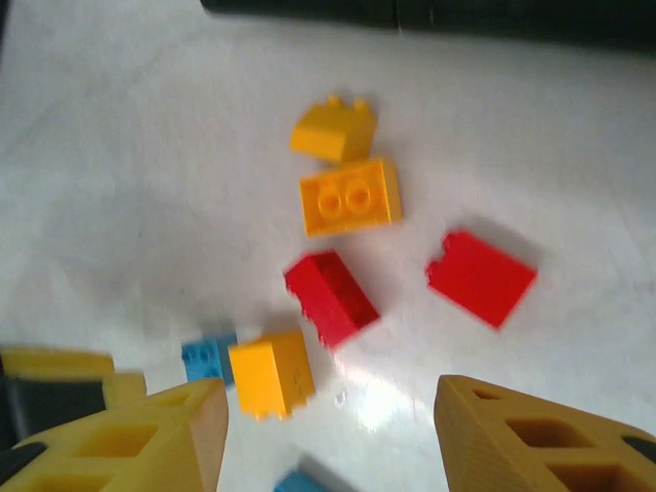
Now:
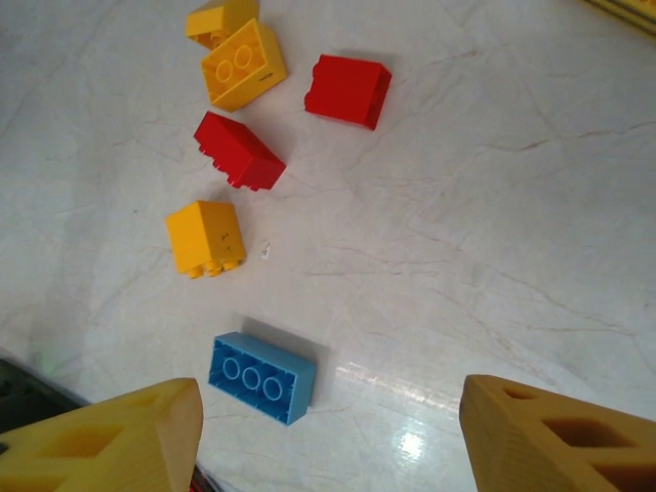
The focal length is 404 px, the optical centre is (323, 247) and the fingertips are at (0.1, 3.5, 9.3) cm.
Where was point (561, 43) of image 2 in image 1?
out of view
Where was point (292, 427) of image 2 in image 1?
out of view
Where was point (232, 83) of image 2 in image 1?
[337, 220]
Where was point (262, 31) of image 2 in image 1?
[388, 176]
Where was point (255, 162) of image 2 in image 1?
[351, 325]
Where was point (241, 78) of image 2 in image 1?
[352, 223]
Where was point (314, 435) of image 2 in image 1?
out of view
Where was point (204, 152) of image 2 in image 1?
[292, 293]
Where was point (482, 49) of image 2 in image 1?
out of view
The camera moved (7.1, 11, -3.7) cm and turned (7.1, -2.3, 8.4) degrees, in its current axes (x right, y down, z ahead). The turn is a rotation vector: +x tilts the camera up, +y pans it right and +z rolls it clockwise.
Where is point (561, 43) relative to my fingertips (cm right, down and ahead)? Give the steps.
Match in image 1: out of view, so can't triangulate
Estimated depth ≈ 17.4 cm
Right of the camera ≈ 10.4 cm
Down from the camera ≈ -8.9 cm
From the fingertips = (right, down, depth) - fingertips = (10.4, -8.9, 17.4) - (0.1, 3.5, 9.3) = (10.3, -12.4, 8.1) cm
Is that point where the fingertips would close? no
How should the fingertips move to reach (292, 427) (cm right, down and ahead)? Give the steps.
Match in image 1: out of view, so can't triangulate
Estimated depth ≈ 24.9 cm
Right of the camera = (x - centre x) · depth / focal length = (292 - 323) · 24.9 / 404 = -1.9 cm
Down from the camera = (y - centre y) · depth / focal length = (427 - 247) · 24.9 / 404 = 11.1 cm
From the fingertips = (right, down, depth) - fingertips = (-1.9, 11.1, 24.9) - (0.1, 3.5, 9.3) = (-2.0, 7.6, 15.6) cm
Is that point where the fingertips would close? no
